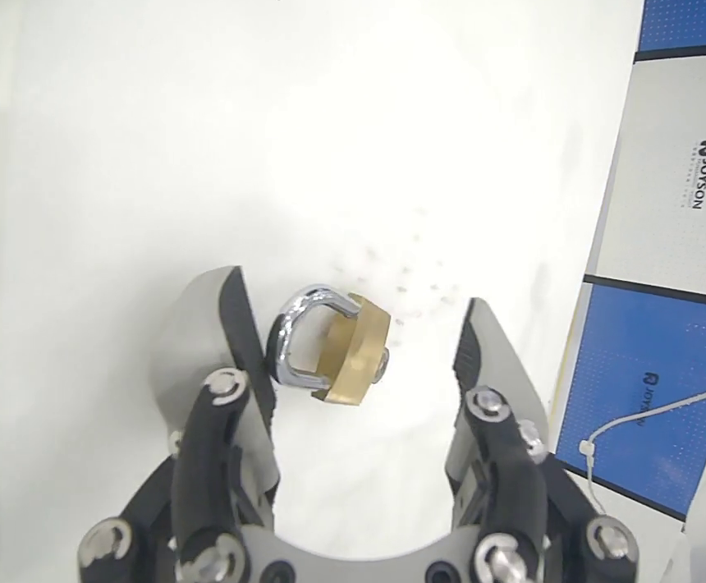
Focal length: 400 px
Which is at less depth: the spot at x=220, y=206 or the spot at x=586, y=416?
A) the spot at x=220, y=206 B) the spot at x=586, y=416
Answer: A
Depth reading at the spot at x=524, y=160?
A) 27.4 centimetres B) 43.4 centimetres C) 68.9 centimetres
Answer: A
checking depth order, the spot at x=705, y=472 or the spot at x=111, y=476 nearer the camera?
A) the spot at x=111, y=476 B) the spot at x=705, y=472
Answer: A
